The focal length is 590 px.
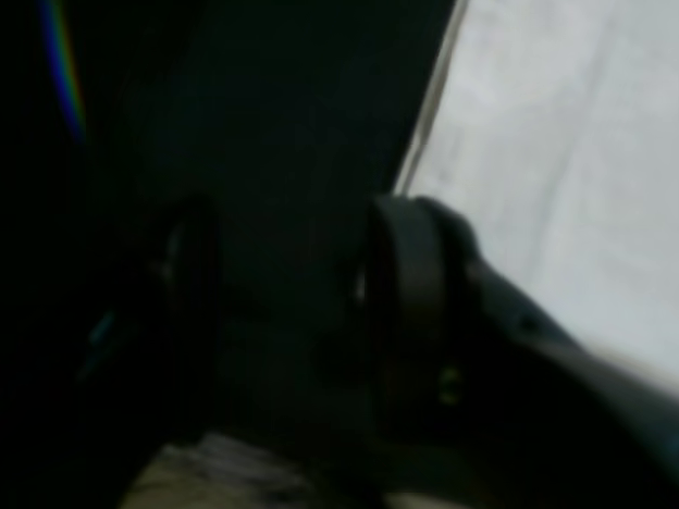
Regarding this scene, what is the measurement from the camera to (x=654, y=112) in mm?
213

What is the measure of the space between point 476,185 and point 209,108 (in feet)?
0.274

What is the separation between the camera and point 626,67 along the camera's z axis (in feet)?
0.694

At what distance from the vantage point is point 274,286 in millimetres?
161

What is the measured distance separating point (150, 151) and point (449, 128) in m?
0.090

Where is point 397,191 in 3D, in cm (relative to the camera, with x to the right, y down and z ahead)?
(1.7, -1.8, 17.6)

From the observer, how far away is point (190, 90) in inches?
6.39

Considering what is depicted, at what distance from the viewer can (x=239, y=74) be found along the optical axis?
6.58 inches

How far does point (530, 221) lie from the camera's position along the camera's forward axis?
19.2cm

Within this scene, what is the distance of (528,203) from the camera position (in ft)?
0.630

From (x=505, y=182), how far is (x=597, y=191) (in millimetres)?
36

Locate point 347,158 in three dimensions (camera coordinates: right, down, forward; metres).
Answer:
(0.002, -0.028, 0.173)

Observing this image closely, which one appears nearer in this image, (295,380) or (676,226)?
(295,380)

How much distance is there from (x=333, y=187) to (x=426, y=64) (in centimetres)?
5.1

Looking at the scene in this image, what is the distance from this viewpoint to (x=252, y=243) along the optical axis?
0.527ft

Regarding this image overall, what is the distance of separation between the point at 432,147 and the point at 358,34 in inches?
1.61

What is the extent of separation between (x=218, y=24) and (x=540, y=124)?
107 millimetres

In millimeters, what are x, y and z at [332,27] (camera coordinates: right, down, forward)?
(-3, -68, 178)

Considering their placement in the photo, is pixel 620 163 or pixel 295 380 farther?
pixel 620 163

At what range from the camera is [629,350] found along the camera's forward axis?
0.193m
